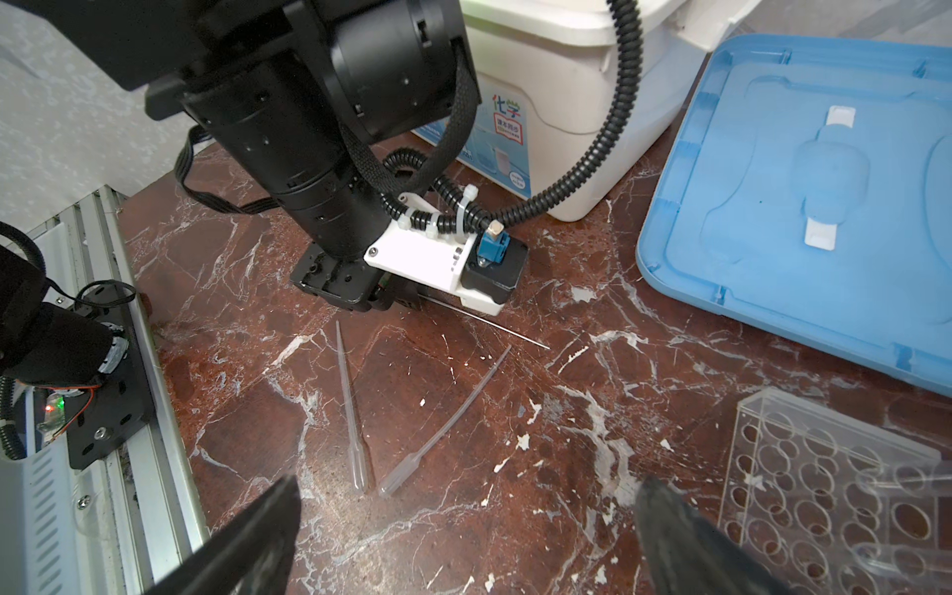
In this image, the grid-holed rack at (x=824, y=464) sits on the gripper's right.
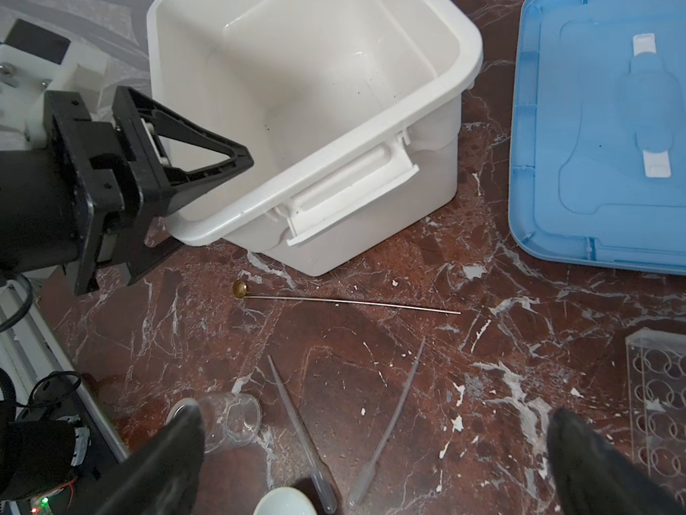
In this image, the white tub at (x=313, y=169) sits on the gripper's left.
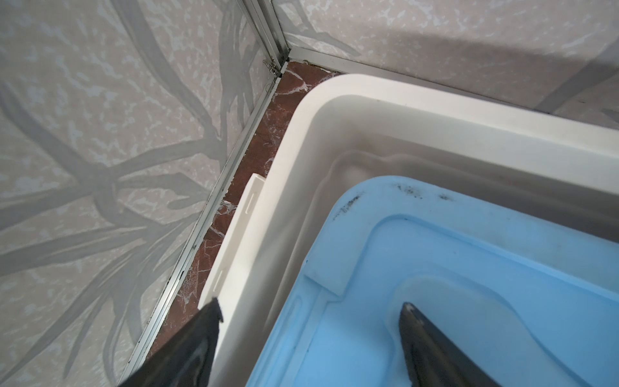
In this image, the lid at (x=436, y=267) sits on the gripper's right.
